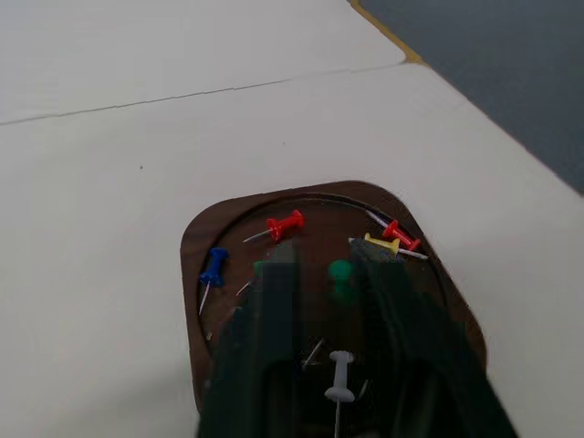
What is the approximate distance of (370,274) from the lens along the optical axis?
7.6 centimetres

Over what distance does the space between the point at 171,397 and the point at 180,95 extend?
0.210 meters

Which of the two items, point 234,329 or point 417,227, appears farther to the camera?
point 417,227

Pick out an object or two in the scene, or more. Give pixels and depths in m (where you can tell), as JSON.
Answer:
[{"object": "green pushpin", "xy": [339, 270]}, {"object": "blue pin", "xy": [214, 266], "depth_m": 0.158}, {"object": "yellow pin", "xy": [383, 245]}, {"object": "white pin", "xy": [339, 374]}, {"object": "tray", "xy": [196, 247], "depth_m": 0.168}]

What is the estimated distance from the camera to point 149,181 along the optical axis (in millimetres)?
211

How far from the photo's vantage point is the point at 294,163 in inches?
8.98

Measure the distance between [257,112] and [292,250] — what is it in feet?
0.624

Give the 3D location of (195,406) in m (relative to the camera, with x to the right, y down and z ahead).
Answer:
(-0.034, 0.071, 0.134)

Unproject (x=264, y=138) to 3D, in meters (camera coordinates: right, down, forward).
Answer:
(-0.015, -0.054, 0.242)

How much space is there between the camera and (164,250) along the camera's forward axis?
182mm

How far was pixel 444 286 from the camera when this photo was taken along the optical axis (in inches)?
6.41

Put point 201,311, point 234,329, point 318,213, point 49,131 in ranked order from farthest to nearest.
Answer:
point 49,131
point 318,213
point 201,311
point 234,329

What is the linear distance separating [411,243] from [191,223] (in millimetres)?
109

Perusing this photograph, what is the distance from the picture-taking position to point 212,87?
27.7 cm

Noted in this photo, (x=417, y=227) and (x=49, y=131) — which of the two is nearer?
(x=417, y=227)

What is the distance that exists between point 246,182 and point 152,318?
94mm

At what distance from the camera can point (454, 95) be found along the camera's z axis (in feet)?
0.977

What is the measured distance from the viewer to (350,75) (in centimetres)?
30.2
